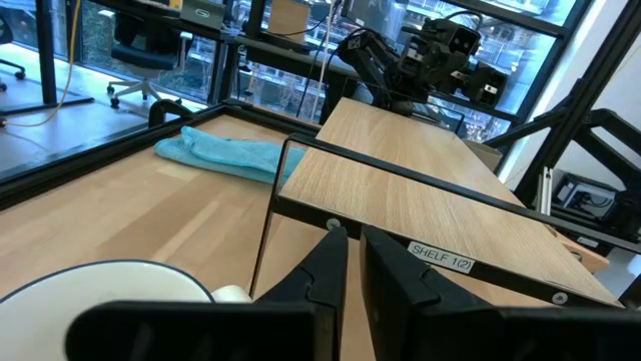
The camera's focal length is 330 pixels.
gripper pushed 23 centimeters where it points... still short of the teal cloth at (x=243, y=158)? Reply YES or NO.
YES
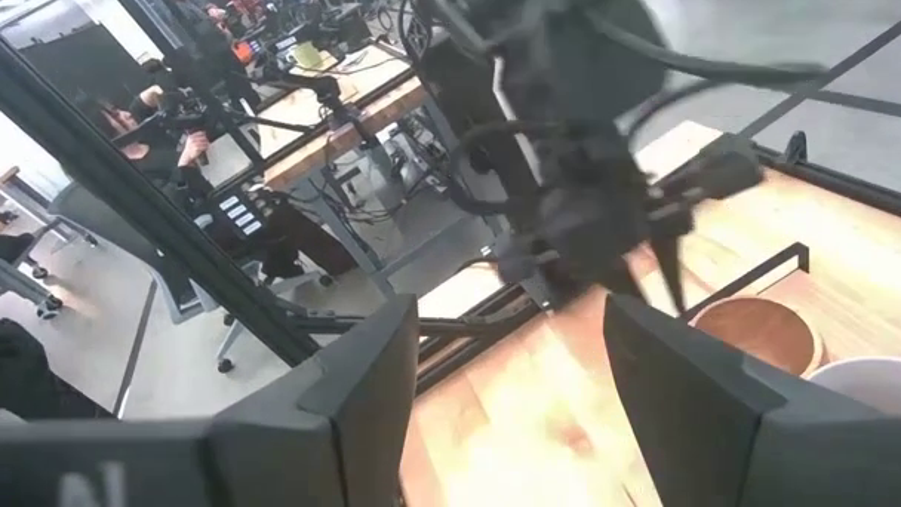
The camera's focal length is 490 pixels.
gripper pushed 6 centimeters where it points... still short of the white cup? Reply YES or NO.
YES
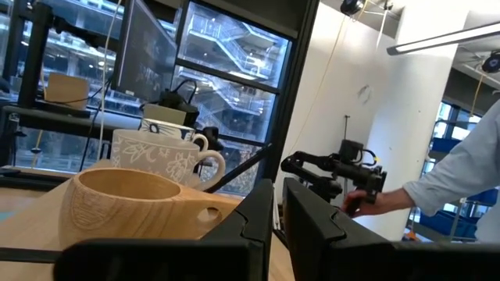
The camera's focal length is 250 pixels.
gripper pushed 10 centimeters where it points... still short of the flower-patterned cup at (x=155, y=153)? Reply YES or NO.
YES
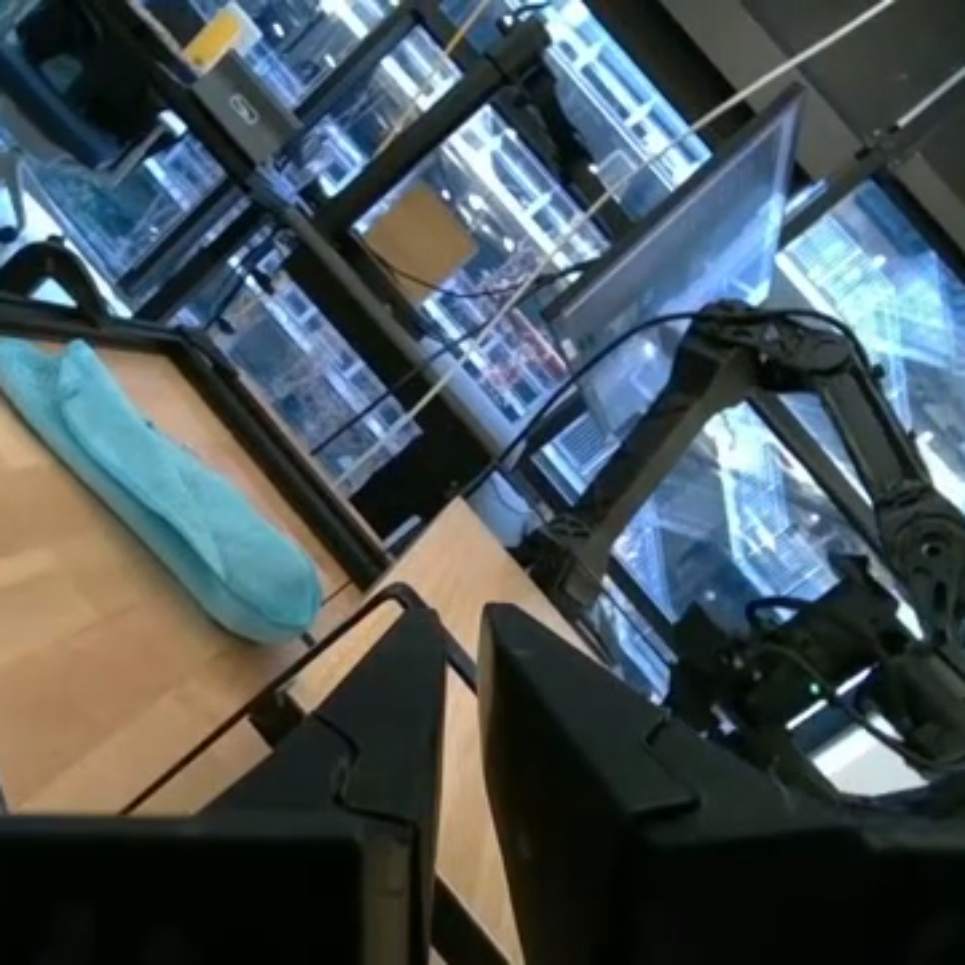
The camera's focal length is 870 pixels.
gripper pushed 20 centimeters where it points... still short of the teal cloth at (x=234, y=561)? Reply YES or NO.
YES
